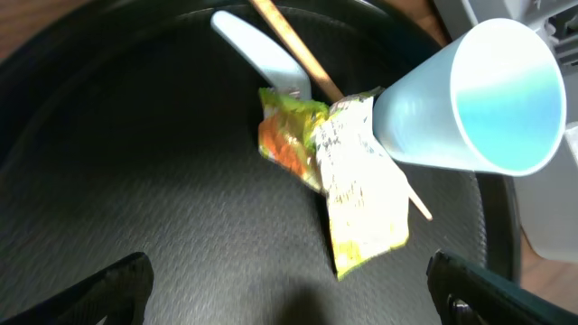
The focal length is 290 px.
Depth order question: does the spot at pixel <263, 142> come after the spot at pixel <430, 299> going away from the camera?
No
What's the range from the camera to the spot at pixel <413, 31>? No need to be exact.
Looks like 0.21 meters.
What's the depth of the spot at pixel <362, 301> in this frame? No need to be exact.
Roughly 0.20 meters.
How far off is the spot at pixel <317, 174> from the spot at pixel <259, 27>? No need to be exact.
Roughly 0.10 meters.
